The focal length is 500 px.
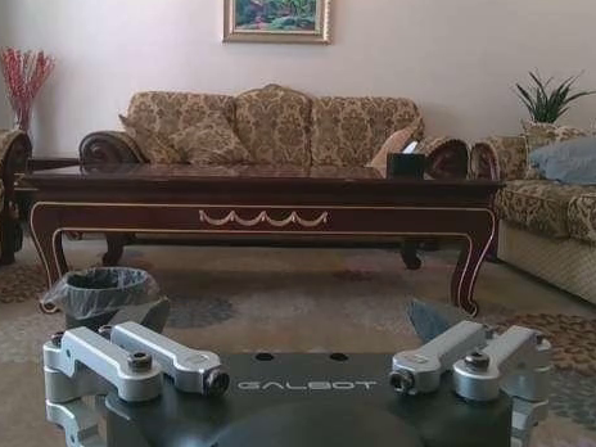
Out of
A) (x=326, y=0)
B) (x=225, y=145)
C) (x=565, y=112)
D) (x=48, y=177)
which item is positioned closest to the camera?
(x=48, y=177)

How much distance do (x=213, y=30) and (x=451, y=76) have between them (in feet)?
5.959

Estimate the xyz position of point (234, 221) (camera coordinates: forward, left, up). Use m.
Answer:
(1.779, 0.227, 0.008)

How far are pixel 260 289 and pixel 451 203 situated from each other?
2.839ft

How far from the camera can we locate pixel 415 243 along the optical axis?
2575 mm

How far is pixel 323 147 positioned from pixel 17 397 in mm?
2606

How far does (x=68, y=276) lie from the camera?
1.330 m

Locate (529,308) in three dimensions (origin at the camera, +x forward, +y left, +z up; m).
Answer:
(2.022, -0.894, -0.328)

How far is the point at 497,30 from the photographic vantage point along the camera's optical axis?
3.774 metres

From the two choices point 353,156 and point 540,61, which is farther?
point 540,61

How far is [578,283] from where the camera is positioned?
2052 millimetres

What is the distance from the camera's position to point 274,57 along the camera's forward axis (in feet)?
12.118

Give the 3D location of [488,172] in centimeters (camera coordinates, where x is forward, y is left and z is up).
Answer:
(269.7, -99.9, 27.0)

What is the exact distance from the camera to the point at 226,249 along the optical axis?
2.893m

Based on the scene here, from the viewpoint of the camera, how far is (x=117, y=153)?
2834 millimetres

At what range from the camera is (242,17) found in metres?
3.615

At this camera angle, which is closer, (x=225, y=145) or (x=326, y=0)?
(x=225, y=145)

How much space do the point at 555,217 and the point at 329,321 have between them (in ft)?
3.426

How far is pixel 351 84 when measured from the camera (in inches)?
148.31

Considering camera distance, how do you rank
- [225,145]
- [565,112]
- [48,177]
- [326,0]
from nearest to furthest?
[48,177], [225,145], [326,0], [565,112]

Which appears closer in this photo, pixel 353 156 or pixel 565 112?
pixel 353 156

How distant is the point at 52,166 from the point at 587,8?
3.955 meters

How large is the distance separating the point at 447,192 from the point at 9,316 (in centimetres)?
161.2
